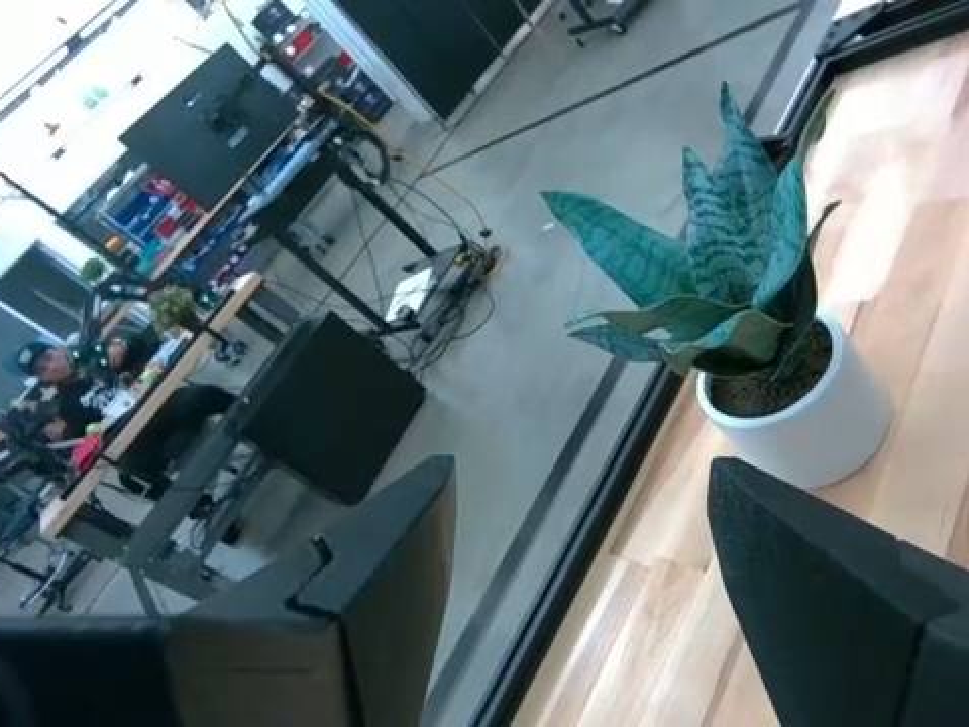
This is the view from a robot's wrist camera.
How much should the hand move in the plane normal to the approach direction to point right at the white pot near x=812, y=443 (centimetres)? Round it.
16 centimetres right / 12 centimetres down.
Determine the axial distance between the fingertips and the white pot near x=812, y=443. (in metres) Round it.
Approximately 0.26 metres.
